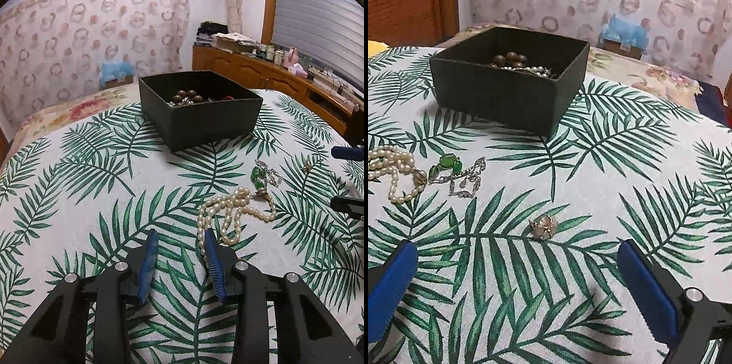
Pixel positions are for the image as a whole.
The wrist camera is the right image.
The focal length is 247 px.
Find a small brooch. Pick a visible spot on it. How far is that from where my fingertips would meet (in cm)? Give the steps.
Where the fingertips would meet: pixel (519, 242), depth ≈ 12.9 cm
Small brooch: pixel (543, 226), depth ≈ 14.6 cm
Forward = object depth - fingertip depth = 14.6 - 12.9 = 1.7 cm
Right of the fingertips ≈ 1.4 cm
Down from the fingertips ≈ -0.5 cm
Distance = sqrt(forward^2 + right^2 + down^2) = sqrt(1.7^2 + 1.4^2 + (-0.5)^2) = 2.3 cm
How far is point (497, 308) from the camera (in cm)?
12.0
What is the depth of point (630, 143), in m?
0.212
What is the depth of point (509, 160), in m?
0.195
